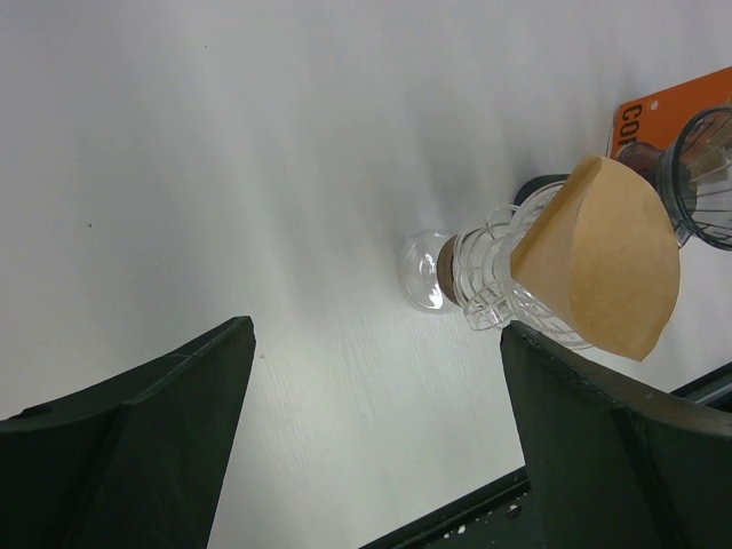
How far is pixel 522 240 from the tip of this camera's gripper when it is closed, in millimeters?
147

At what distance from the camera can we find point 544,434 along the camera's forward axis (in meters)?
0.11

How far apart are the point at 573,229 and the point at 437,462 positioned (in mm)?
330

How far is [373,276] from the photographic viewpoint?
45.9 centimetres

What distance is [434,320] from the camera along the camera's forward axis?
47.7 cm

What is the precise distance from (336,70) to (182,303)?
10.83 inches

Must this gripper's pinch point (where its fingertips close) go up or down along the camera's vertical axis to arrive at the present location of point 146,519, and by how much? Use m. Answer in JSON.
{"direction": "down", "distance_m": 0.027}

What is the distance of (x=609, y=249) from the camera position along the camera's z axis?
0.797 ft

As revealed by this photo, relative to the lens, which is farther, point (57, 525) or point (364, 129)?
point (364, 129)

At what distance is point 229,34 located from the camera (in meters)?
0.42

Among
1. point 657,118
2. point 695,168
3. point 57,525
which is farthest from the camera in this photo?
point 657,118

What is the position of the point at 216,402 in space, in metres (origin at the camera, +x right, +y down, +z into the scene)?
(-0.041, 0.033, 0.116)

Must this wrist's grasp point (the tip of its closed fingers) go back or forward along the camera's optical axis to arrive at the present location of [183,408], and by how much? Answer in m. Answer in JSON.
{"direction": "back", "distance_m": 0.052}

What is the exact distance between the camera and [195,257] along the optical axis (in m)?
0.41

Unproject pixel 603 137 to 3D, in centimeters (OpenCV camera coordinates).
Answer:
(28.3, -16.8, 54.1)

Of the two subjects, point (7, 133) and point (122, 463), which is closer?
point (122, 463)

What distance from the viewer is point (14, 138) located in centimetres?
37.4

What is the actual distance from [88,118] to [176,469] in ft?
1.32

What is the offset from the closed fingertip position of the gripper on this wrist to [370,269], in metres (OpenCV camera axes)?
(-0.003, -0.025, 0.308)

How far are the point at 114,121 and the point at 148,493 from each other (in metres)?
0.41

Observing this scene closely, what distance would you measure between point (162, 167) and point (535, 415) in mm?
396

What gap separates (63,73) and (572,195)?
1.396 feet

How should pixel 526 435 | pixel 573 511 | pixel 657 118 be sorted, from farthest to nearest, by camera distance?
pixel 657 118, pixel 526 435, pixel 573 511

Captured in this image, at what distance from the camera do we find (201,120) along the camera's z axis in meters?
0.41

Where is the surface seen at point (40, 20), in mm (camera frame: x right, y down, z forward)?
(-285, -220, 381)

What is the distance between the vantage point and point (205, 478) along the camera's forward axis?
4.31 inches
